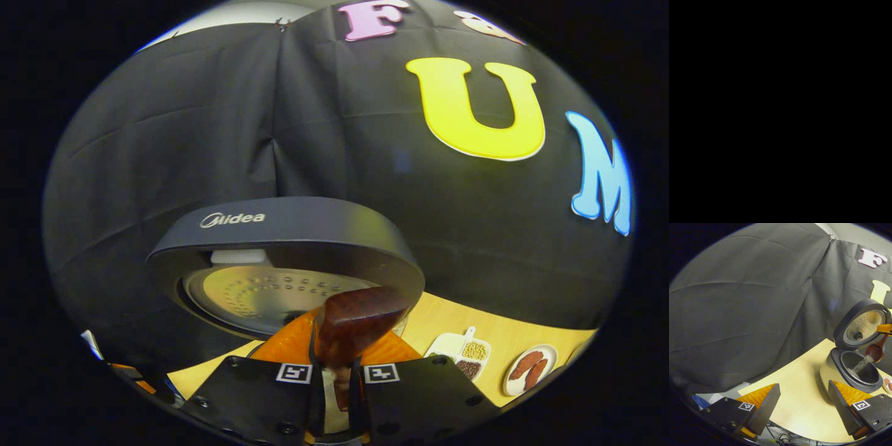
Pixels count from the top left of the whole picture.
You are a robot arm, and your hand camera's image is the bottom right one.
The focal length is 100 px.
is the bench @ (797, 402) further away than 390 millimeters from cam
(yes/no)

No

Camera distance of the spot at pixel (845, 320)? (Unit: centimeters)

28.4

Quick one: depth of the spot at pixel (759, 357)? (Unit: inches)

35.0

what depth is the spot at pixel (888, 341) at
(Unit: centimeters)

46.0

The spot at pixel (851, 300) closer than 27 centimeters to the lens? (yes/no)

No

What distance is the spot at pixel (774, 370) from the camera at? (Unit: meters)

1.144

